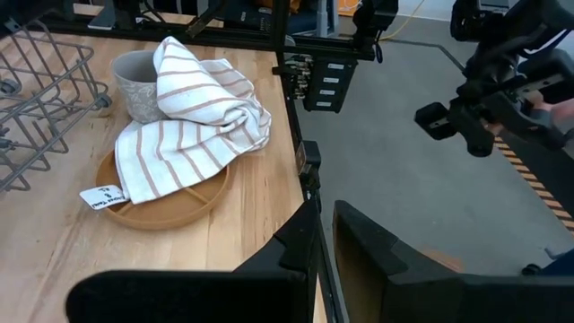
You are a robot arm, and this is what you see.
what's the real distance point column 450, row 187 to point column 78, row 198 163.4 centimetres
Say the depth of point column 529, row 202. 155.7 centimetres
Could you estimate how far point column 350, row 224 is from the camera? 8.2 centimetres
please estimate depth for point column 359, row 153 162.6 centimetres
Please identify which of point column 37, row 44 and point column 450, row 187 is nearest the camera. point column 37, row 44
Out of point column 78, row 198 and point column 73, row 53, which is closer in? point column 78, row 198
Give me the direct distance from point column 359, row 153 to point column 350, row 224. 159.1 centimetres
